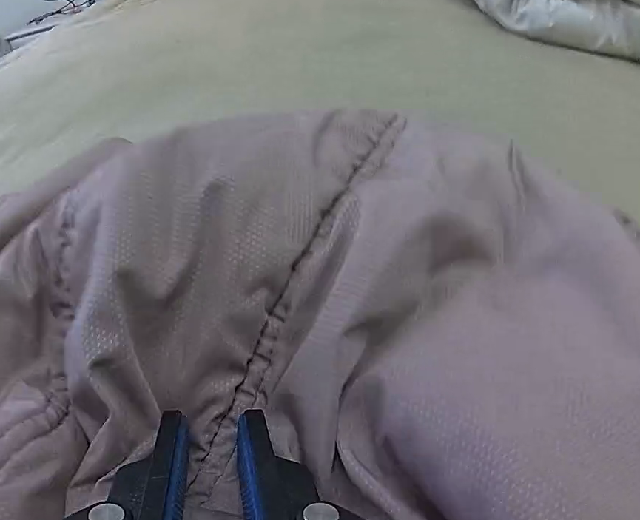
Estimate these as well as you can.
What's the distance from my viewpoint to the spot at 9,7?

approximately 136.3 cm

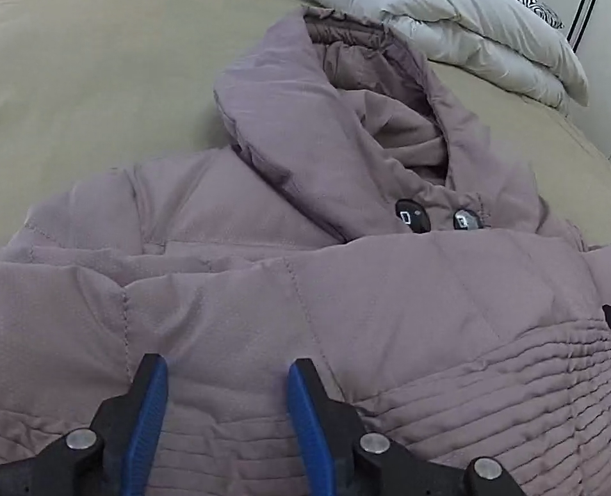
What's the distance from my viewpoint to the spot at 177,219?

approximately 18.0 cm

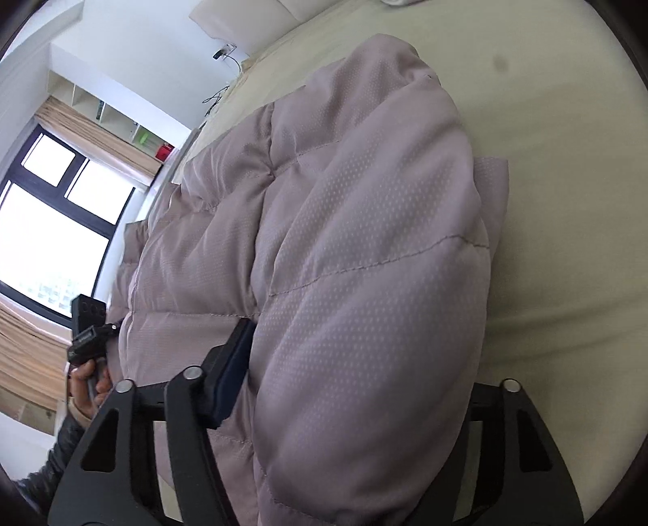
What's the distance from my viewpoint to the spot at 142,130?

approximately 172.3 cm

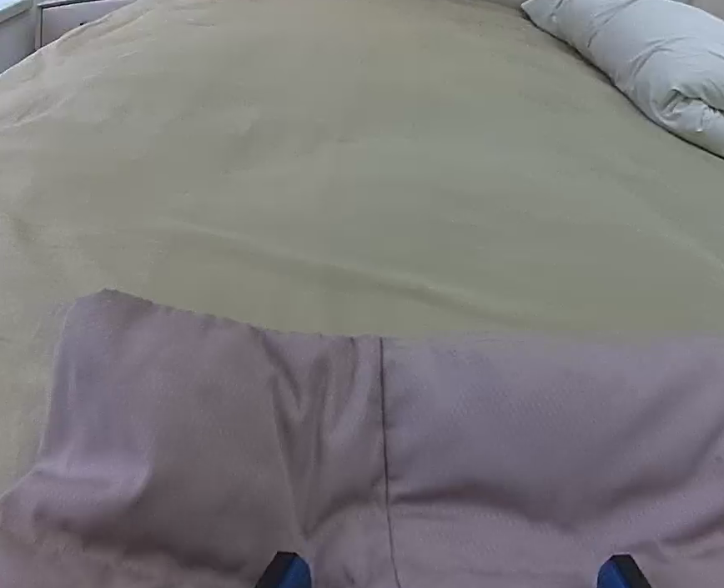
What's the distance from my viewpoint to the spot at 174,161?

approximately 32.4 cm

